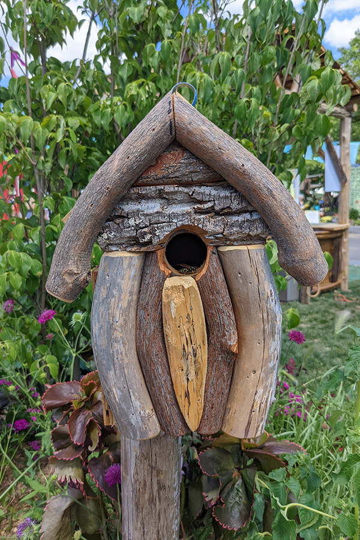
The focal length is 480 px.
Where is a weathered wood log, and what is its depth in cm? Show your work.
Pixel: (105, 200)
Opposite edges: (50, 292), (170, 94)
Apparent size = √((170 − 50)² + (292 − 94)²) = 232 px
Actual size ≈ 21.6 cm
Distance from the camera = focal length × actual size / apparent size = 480 × 21.6 / 232 = 44.7 cm
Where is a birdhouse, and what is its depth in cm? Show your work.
Pixel: (186, 277)
Opposite edges: (176, 95), (193, 428)
Apparent size = √((193 − 176)² + (428 − 95)²) = 333 px
Actual size ≈ 32.6 cm
Distance from the camera = focal length × actual size / apparent size = 480 × 32.6 / 333 = 47.0 cm
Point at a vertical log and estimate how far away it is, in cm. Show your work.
Pixel: (252, 339)
Opposite edges: (252, 245), (252, 436)
Apparent size = 436 − 245 = 191 px
Actual size ≈ 19.0 cm
Distance from the camera = focal length × actual size / apparent size = 480 × 19.0 / 191 = 47.7 cm
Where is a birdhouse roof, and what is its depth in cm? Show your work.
Pixel: (214, 156)
Opposite edges: (75, 204), (288, 192)
Apparent size = √((288 − 75)² + (204 − 192)²) = 213 px
Actual size ≈ 19.9 cm
Distance from the camera = focal length × actual size / apparent size = 480 × 19.9 / 213 = 44.8 cm
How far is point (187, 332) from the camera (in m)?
0.466
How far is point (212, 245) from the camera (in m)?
0.469
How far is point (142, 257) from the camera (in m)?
0.471
